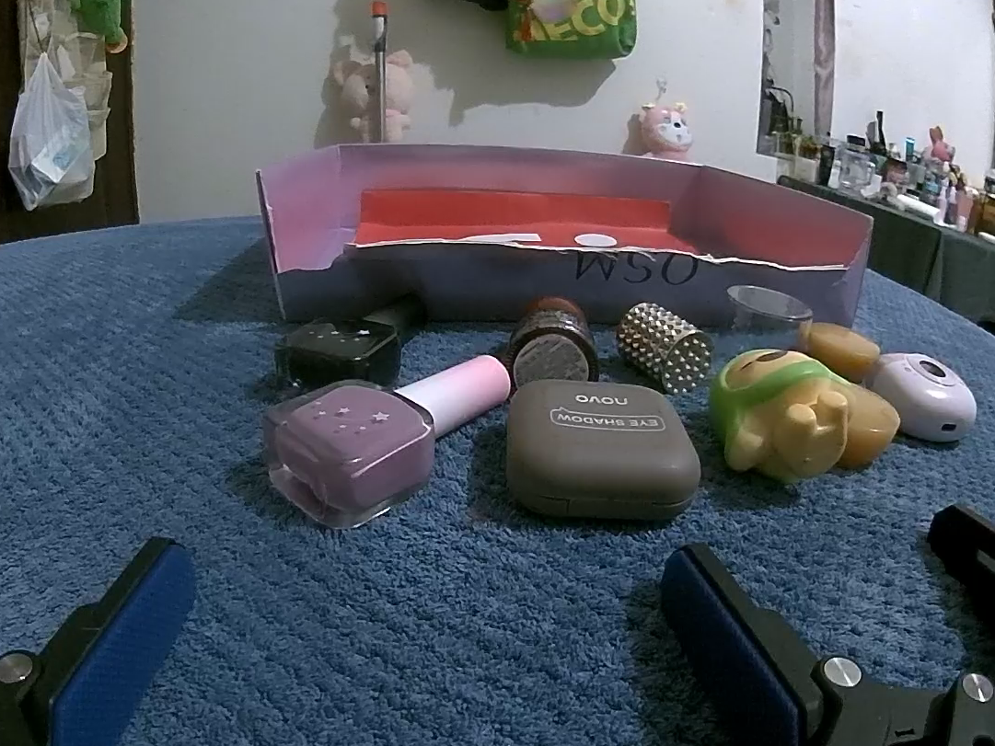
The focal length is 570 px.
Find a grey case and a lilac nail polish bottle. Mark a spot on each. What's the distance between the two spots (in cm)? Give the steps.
Grey case: pixel (591, 449), depth ≈ 12.9 cm
Lilac nail polish bottle: pixel (350, 449), depth ≈ 12.7 cm
Offset in the image plane ≈ 5.6 cm
Depth offset = 12.9 − 12.7 = 0.2 cm
Total distance = √(offset in the image plane² + depth offset²) = √(5.6² + 0.2²) = 5.6 cm
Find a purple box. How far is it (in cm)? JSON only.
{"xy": [744, 229], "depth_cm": 36.6}
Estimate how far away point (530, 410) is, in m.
0.144
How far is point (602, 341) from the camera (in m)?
0.234
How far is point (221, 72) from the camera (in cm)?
124.2
